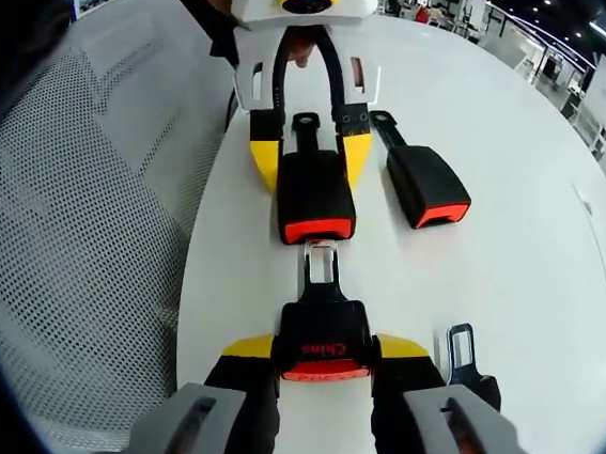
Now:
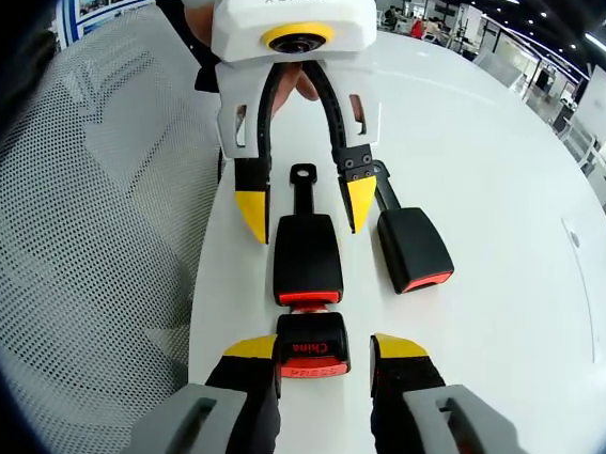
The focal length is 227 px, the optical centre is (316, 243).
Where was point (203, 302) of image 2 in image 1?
[200, 246]
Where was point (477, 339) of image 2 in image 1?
[500, 286]
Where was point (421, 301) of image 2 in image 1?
[437, 240]
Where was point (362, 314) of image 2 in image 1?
[375, 254]
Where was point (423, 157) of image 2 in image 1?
[427, 112]
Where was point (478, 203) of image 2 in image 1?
[486, 155]
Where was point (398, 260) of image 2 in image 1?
[410, 190]
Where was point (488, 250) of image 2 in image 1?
[501, 198]
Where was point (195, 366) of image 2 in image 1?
[187, 317]
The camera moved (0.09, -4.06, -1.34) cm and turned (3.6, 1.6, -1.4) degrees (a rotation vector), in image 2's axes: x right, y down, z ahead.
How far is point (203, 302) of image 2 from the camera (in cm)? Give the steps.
Match in image 1: (200, 246)
Lens distortion: too large to triangulate
Depth by eye ≈ 17.1 cm
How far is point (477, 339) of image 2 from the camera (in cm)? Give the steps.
Match in image 1: (500, 286)
Lens distortion: too large to triangulate
Depth by eye ≈ 16.0 cm
